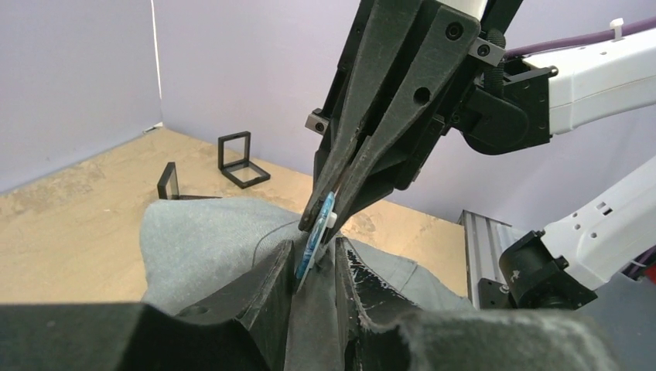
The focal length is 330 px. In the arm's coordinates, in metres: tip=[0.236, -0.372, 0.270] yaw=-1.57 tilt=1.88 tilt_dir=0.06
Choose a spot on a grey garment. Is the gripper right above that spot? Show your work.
Grey garment: pixel (208, 237)
Spot straight below the gripper: (315, 244)
Offset right in the image ≈ -0.060 m
Offset up in the image ≈ 0.037 m
Image right, in the arm's axes = (cos(yaw), sin(yaw)) = (cos(-1.57), sin(-1.57)) = (0.001, -1.000)
Image up, in the arm's axes = (-sin(yaw), cos(yaw)) = (1.000, 0.001)
Move = offset right · image right + offset up · image up = -0.060 · (0.001, -1.000) + 0.037 · (1.000, 0.001) = (0.037, 0.060) m
New position = tip + move = (0.236, -0.372) + (0.037, 0.060) = (0.273, -0.312) m
Length of the move = √(0.037² + 0.060²) = 0.070 m
Lined up (within 0.02 m)? 0.070 ≥ 0.02, so no
